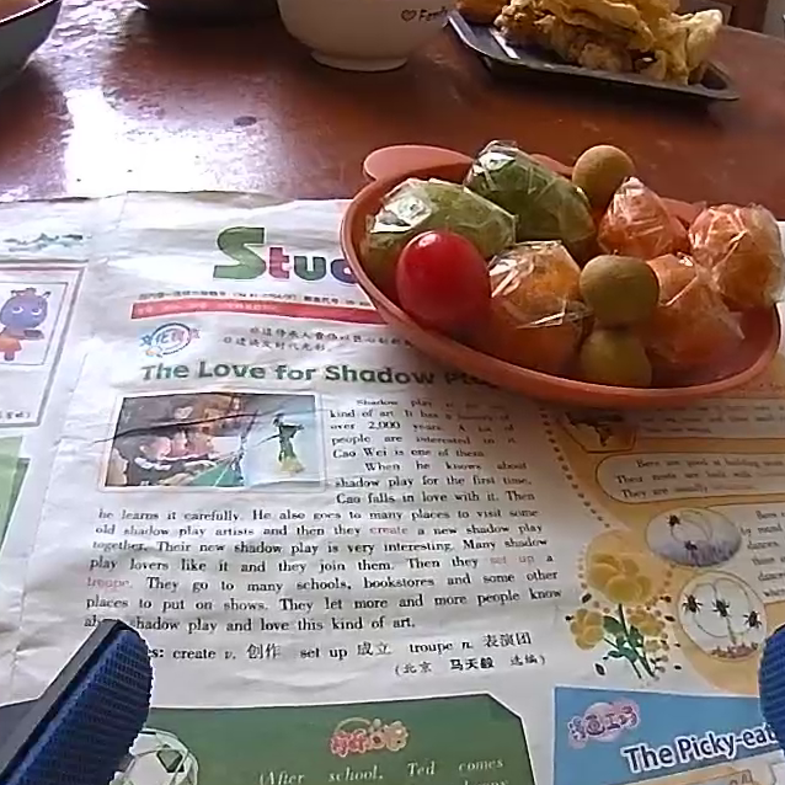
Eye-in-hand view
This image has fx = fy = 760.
Is a gripper opening of 4.5cm too small to fit around the red tomato at (441, 270)?
[A] No
[B] Yes
A
From the camera's view, compared with the red tomato at (441, 270), is the orange bowl at (756, 347) right or left?
[A] left
[B] right
B
